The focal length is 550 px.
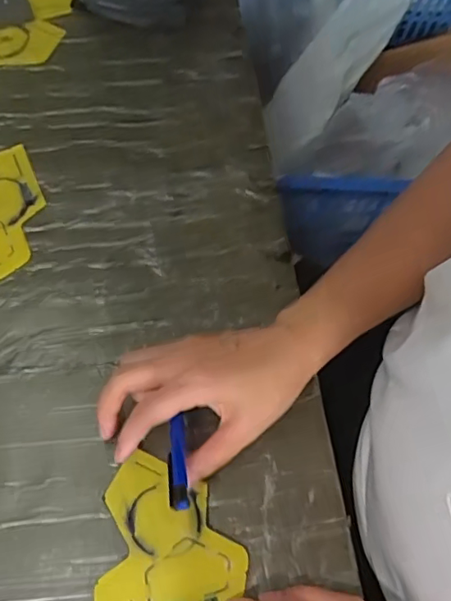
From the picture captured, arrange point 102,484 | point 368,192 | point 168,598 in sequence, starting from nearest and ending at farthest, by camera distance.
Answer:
point 168,598 < point 102,484 < point 368,192

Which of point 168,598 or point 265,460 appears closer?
point 168,598

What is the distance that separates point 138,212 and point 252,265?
0.104 meters

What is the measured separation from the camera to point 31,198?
1.524 ft

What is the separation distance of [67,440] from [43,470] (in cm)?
2.7

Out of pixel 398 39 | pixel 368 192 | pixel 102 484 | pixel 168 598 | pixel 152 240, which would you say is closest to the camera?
pixel 168 598

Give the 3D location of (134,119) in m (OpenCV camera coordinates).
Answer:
(-0.083, -0.152, 0.518)

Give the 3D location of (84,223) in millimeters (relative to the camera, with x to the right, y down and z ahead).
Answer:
(-117, -59, 462)

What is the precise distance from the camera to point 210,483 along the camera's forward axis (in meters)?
0.363

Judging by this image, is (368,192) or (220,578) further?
(368,192)

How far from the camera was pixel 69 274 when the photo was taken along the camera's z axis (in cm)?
43.7

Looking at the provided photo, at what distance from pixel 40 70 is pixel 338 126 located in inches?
13.99

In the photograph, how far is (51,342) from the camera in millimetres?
408

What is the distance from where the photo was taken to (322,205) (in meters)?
0.794

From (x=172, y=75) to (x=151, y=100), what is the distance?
0.112 feet

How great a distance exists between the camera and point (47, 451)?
364mm

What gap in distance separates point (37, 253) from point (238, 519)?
0.259 meters

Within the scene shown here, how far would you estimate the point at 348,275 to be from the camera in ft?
1.345

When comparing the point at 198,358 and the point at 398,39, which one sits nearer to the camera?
the point at 198,358

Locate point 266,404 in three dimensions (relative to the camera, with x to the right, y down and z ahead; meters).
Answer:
(0.026, 0.070, 0.357)

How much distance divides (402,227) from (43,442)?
0.299 meters

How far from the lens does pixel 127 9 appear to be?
554mm

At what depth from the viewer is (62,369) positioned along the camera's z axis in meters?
0.397
